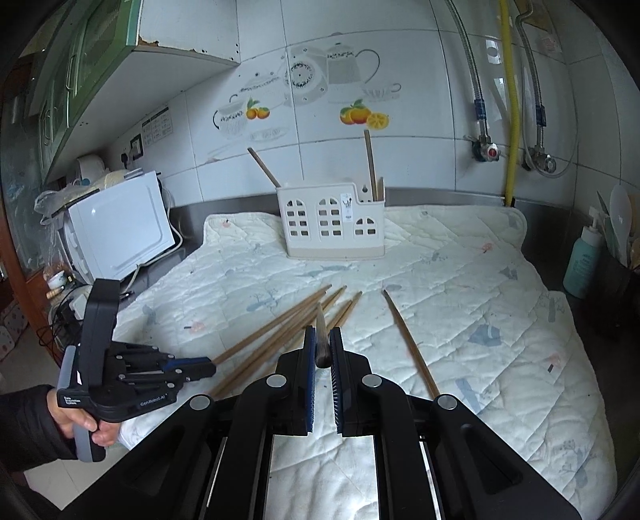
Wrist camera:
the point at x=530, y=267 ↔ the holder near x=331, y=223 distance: 40 centimetres
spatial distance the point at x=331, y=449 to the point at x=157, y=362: 20 centimetres
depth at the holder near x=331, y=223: 43 centimetres
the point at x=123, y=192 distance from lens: 47 centimetres
